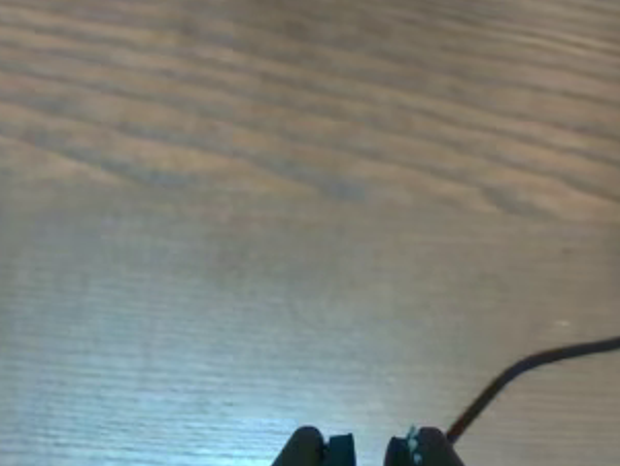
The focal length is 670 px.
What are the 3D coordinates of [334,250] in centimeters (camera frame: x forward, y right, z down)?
(31.6, 1.2, 0.8)

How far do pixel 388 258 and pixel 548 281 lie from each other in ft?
0.276

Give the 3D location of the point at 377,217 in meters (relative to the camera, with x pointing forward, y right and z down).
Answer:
(0.318, 0.033, -0.007)

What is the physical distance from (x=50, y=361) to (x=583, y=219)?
0.261 metres

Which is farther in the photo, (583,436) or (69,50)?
(583,436)

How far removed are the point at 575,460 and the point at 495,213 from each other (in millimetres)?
135

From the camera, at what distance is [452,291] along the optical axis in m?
0.323

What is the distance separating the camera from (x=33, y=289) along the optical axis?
0.302 meters

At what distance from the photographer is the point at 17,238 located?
0.988 ft

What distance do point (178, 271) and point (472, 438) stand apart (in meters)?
0.164

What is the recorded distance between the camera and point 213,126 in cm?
30.9

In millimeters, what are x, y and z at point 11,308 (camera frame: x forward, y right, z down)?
(302, -128, 33)

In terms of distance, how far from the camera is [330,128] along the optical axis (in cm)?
31.4

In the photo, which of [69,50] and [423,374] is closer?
[69,50]

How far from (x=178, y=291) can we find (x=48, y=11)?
13.4cm

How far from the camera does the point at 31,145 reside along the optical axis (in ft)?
0.987

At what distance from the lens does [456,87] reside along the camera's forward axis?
0.320m

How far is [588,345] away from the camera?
331 mm

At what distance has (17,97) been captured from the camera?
300 mm

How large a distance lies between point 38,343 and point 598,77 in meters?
0.295
